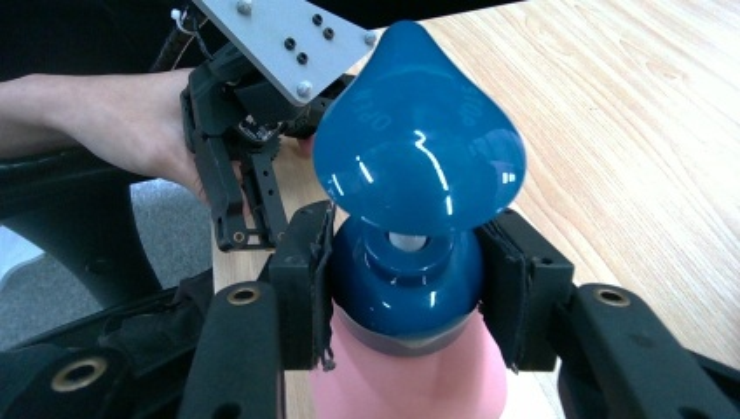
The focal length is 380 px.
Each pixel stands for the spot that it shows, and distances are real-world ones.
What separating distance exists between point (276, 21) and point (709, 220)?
281 millimetres

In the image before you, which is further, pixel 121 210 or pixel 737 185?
pixel 121 210

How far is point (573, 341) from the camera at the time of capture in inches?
2.59

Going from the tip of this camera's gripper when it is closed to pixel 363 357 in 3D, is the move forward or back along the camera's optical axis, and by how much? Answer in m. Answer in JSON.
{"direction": "back", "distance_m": 0.026}

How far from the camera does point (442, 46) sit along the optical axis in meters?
0.373

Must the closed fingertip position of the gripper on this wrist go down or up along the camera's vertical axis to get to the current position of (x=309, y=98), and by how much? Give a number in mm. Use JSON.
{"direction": "up", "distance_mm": 51}

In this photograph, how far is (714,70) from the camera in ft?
1.087

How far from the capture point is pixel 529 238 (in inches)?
3.16

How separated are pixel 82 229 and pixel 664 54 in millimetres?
544

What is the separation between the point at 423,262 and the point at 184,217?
3.826 ft

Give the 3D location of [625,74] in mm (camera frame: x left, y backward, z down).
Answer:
(-228, -335, -120)

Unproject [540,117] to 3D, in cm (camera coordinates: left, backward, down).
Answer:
(-13.8, -30.5, -7.3)

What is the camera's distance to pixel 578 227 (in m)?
0.242

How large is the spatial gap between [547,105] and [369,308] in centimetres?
29.9

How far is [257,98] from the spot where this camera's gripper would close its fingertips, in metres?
0.101

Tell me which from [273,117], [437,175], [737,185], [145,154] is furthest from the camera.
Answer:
[737,185]

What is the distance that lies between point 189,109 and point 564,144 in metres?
0.258

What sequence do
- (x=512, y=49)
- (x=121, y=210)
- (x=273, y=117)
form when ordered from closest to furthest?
1. (x=273, y=117)
2. (x=121, y=210)
3. (x=512, y=49)

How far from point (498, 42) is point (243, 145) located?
11.57 inches

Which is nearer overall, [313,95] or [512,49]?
[313,95]

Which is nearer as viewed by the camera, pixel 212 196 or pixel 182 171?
pixel 212 196

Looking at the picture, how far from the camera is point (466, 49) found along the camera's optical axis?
36.8 cm

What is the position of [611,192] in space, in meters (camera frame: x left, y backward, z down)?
(-0.165, -0.257, -0.011)

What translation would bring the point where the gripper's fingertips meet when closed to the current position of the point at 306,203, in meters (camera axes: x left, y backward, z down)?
(0.053, -0.153, -0.010)

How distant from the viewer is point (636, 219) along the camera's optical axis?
244 millimetres

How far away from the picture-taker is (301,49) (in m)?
0.154

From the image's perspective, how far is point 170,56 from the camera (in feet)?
0.760
